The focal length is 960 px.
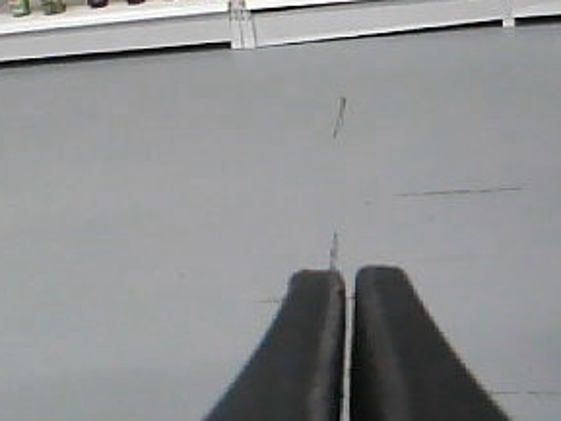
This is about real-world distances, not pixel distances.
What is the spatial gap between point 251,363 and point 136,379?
1658 millimetres

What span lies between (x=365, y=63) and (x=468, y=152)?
761 millimetres

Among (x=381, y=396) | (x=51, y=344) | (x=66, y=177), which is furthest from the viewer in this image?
(x=66, y=177)

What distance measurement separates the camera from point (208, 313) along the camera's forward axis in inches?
73.27

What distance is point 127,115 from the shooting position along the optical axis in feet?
9.30

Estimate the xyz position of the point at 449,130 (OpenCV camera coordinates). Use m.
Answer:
(0.436, -0.204, 2.458)

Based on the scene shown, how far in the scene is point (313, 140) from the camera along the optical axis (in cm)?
251.8

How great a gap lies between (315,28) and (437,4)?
0.42 m

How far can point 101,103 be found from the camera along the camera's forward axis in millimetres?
2943

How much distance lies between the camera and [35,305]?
6.464 feet

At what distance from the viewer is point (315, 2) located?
3175 millimetres

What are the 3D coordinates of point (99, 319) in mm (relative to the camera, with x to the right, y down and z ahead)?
(-342, 204, 1897)

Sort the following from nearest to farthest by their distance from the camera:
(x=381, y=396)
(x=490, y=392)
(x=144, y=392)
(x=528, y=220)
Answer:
(x=381, y=396) < (x=490, y=392) < (x=144, y=392) < (x=528, y=220)

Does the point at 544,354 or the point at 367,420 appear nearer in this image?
the point at 367,420

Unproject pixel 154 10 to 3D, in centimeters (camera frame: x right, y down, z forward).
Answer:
(-43.9, -69.0, 329.6)

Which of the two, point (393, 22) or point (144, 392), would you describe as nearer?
point (144, 392)

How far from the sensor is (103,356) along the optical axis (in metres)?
1.79

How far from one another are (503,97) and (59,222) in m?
1.22

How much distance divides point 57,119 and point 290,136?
0.76 metres

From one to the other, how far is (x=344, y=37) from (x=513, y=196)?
1295 millimetres

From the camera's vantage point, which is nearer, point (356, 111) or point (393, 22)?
point (356, 111)

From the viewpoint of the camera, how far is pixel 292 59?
3.11m

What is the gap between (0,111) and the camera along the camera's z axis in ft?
9.84
